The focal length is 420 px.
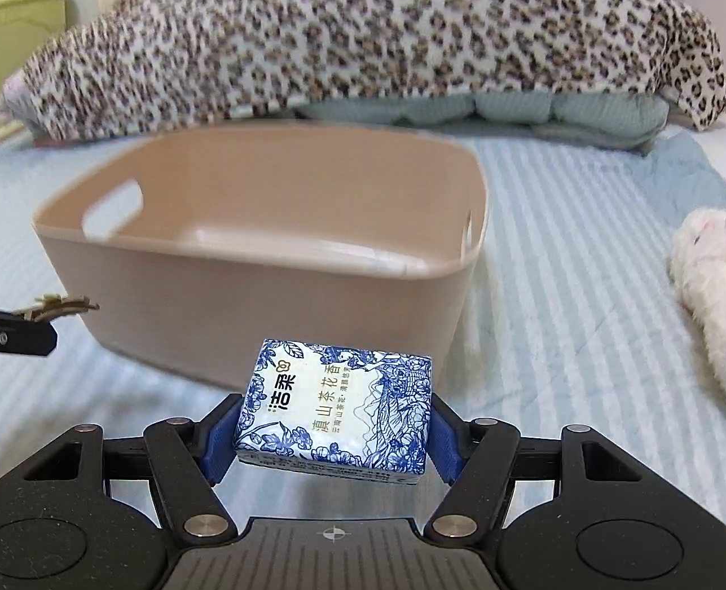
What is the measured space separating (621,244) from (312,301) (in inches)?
15.06

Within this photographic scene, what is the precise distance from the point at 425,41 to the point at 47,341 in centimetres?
59.8

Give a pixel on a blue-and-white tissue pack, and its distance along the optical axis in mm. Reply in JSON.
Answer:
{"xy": [336, 406], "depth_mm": 119}

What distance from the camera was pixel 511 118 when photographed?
0.66m

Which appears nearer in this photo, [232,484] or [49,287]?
[232,484]

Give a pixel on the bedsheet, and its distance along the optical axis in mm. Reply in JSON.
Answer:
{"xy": [562, 350], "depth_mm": 294}

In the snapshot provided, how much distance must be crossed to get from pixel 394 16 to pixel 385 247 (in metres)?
0.39

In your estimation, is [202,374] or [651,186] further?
[651,186]

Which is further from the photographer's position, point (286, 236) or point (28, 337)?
point (286, 236)

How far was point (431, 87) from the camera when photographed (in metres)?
0.58

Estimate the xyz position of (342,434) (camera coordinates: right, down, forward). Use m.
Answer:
(-0.005, 0.039, 0.114)

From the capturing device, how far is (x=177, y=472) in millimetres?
69

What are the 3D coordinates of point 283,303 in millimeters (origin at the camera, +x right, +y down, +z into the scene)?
(-35, 4, 186)

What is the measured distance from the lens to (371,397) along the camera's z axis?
12.1cm

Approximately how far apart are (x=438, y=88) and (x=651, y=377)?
501mm

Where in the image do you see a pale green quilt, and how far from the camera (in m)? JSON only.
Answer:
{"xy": [505, 110], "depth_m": 0.643}

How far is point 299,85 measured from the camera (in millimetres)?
601

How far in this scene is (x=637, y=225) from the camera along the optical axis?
43.4 centimetres

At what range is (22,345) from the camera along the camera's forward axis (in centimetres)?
15.4

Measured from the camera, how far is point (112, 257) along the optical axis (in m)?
0.20
